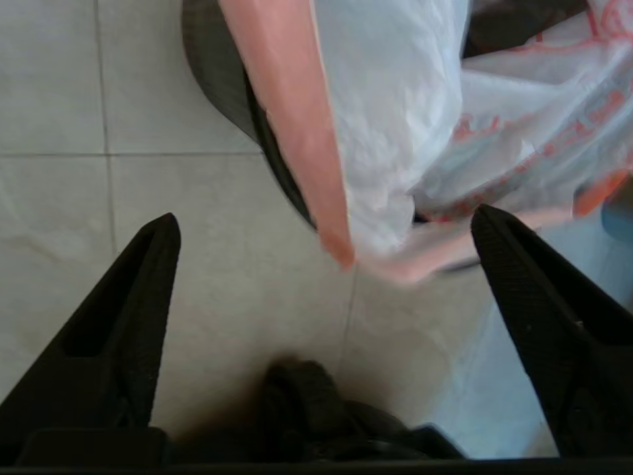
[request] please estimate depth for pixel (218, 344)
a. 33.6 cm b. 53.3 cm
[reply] b. 53.3 cm
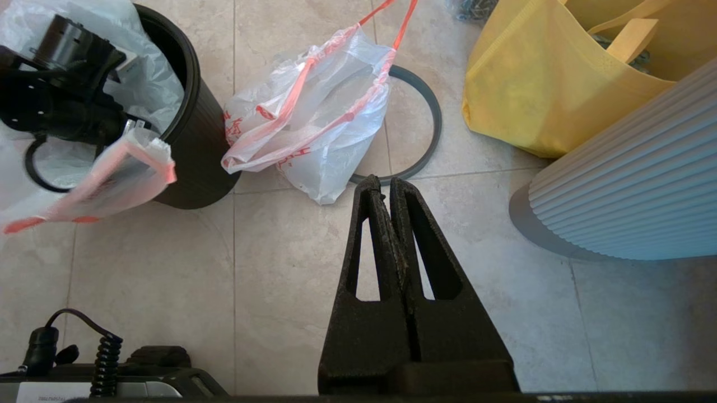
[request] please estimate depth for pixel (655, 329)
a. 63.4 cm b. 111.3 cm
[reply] a. 63.4 cm
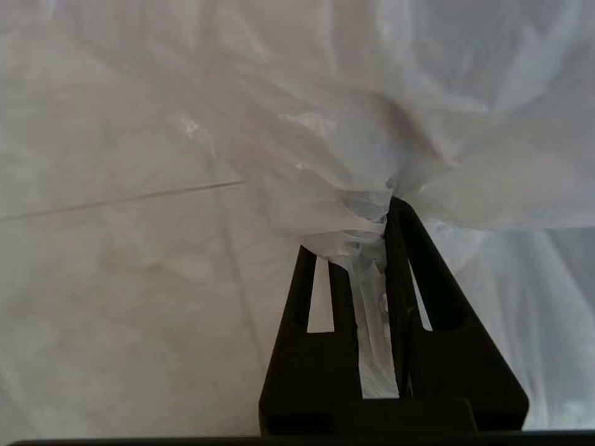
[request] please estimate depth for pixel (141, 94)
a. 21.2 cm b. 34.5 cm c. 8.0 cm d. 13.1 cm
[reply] b. 34.5 cm
